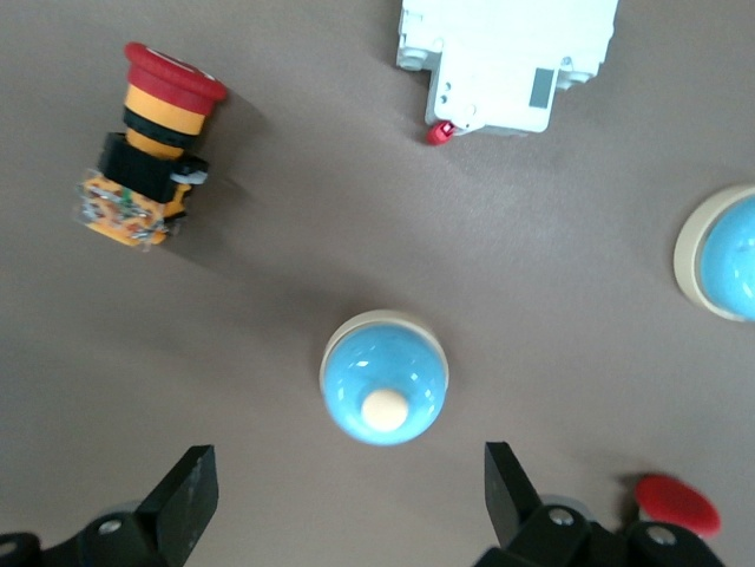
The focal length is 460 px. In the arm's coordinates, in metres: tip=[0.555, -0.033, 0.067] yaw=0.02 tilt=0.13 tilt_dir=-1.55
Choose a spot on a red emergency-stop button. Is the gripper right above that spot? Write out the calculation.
Red emergency-stop button: at (148, 152)
Where the gripper would land: (354, 399)
Gap right in the image ≈ -0.081 m
Gap up in the image ≈ 0.106 m
Image right, in the arm's axes = (cos(yaw), sin(yaw)) = (cos(0.02), sin(0.02)) = (1.000, 0.020)
Image up, in the arm's axes = (-sin(yaw), cos(yaw)) = (-0.020, 1.000)
Move = gap right × image right + gap up × image up = -0.081 × (1.000, 0.020) + 0.106 × (-0.020, 1.000) = (-0.083, 0.104) m
New position = tip + move = (0.555, -0.033) + (-0.083, 0.104) = (0.472, 0.071) m
Distance to move = √((-0.083)² + 0.104²) = 0.133 m
Lined up (within 0.02 m)? 0.133 ≥ 0.02, so no
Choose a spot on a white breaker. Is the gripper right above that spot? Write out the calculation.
White breaker: at (507, 63)
Where the gripper would land: (354, 399)
Gap right in the image ≈ 0.061 m
Gap up in the image ≈ 0.136 m
Image right, in the arm's axes = (cos(yaw), sin(yaw)) = (cos(0.02), sin(0.02)) = (1.000, 0.020)
Image up, in the arm's axes = (-sin(yaw), cos(yaw)) = (-0.020, 1.000)
Move = gap right × image right + gap up × image up = 0.061 × (1.000, 0.020) + 0.136 × (-0.020, 1.000) = (0.058, 0.137) m
New position = tip + move = (0.555, -0.033) + (0.058, 0.137) = (0.613, 0.104) m
Distance to move = √(0.058² + 0.137²) = 0.149 m
Lined up (within 0.02 m)? 0.149 ≥ 0.02, so no
